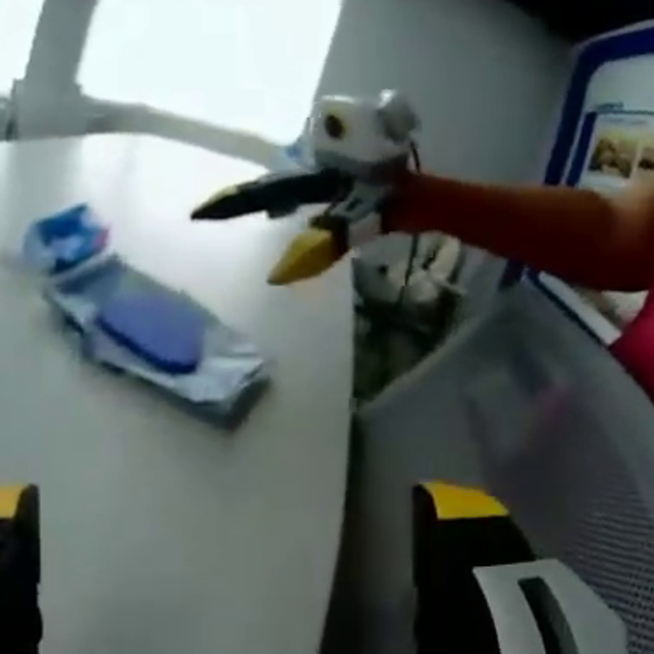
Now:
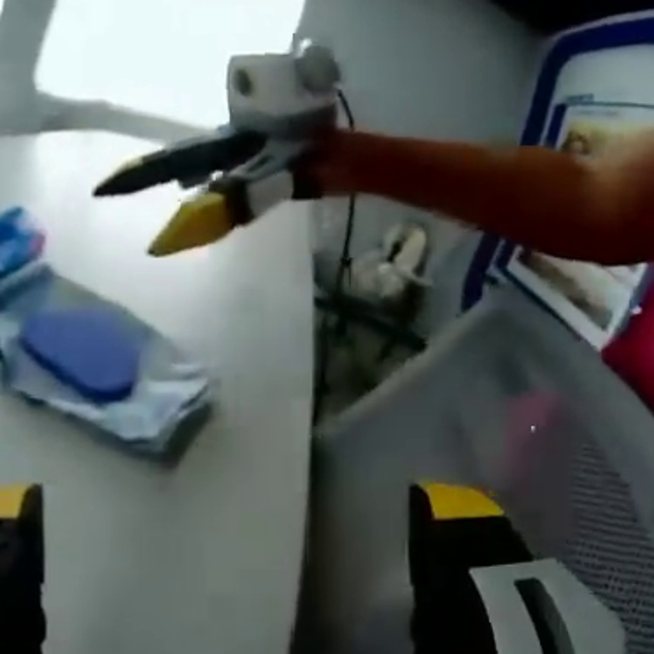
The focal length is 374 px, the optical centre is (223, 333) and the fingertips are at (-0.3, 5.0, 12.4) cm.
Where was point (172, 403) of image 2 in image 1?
[235, 375]
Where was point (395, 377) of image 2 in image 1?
[422, 365]
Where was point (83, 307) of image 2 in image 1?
[151, 294]
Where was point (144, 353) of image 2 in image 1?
[207, 334]
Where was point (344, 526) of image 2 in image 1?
[380, 501]
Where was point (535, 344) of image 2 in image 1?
[551, 340]
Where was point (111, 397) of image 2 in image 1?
[180, 369]
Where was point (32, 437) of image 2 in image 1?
[109, 400]
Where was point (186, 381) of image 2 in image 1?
[245, 359]
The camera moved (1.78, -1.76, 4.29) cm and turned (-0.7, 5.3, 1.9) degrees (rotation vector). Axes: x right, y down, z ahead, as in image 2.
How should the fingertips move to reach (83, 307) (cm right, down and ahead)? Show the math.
Same point in image 1: (151, 294)
Lens distortion: too large to triangulate
Depth by eye: about 31.4 cm
Right of the camera: about -12.4 cm
Down from the camera: about -2.3 cm
From the fingertips = (right, down, depth) - fingertips = (-12.4, -2.3, 31.4) - (-0.3, 5.0, 12.4) = (-12.1, -7.3, 19.0) cm
Would closing now pinch that exact spot? no
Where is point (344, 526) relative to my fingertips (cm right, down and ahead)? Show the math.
Same point in image 1: (380, 501)
Lens distortion: too large to triangulate
Depth by eye: about 20.6 cm
Right of the camera: about 7.7 cm
Down from the camera: about 12.3 cm
From the fingertips = (right, down, depth) - fingertips = (7.7, 12.3, 20.6) - (-0.3, 5.0, 12.4) = (8.0, 7.3, 8.2) cm
Would closing now pinch that exact spot? no
